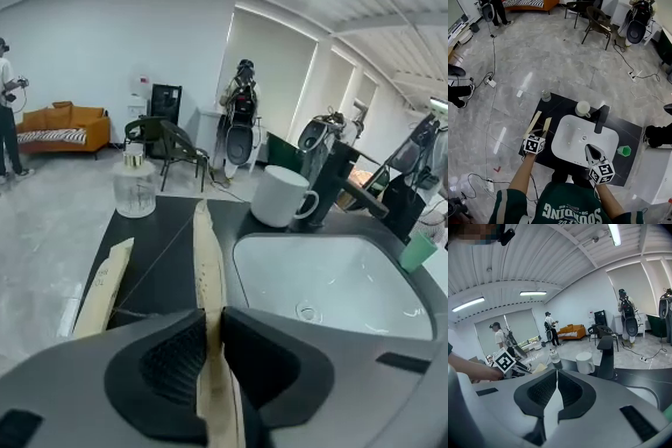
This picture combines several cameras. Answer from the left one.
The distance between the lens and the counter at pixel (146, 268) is 20.0 cm.
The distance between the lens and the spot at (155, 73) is 190.3 cm.
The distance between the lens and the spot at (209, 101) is 236.2 cm.
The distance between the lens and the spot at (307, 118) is 288.5 cm.
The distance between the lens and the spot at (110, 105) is 198.0 cm.
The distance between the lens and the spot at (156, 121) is 169.5 cm.
